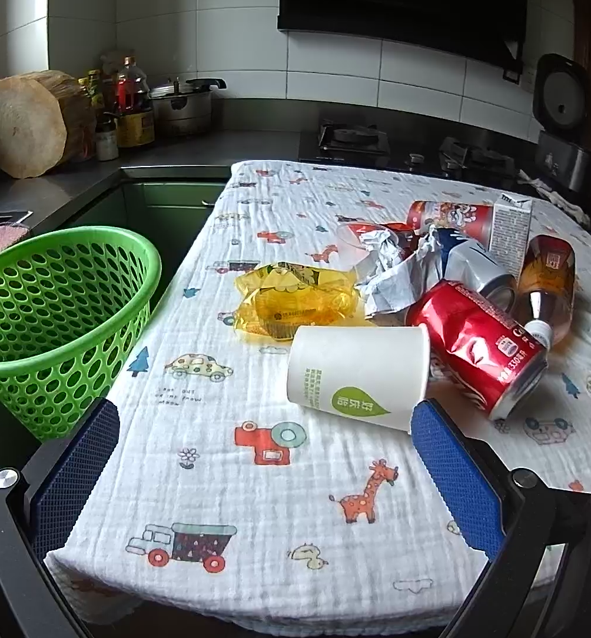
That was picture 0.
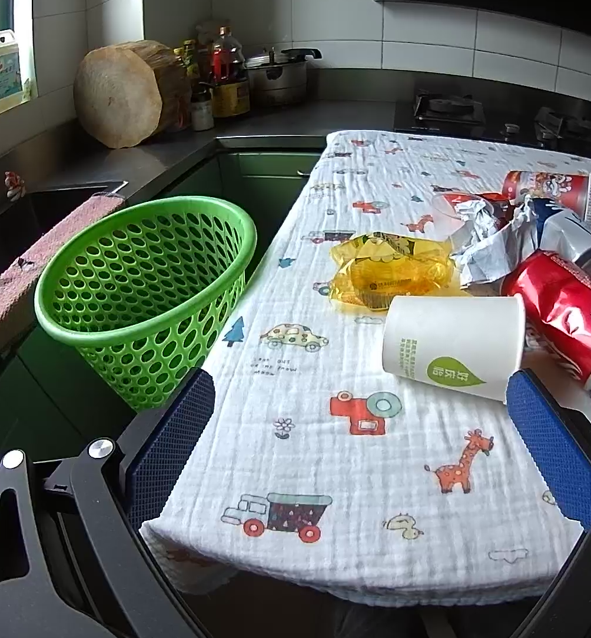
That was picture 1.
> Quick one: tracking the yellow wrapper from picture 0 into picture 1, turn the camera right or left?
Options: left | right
right
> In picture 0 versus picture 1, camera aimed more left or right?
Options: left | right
right
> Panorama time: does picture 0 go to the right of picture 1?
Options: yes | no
yes
